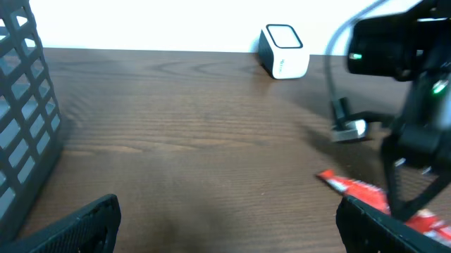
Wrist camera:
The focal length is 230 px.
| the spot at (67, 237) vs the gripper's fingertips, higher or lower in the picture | lower |
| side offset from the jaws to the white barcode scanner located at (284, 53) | right by 12 cm |
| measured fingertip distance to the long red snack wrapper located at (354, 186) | 26 cm |
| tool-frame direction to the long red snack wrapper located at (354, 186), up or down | down |
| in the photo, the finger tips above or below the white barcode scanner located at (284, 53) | below |
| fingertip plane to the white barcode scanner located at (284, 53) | 43 cm |
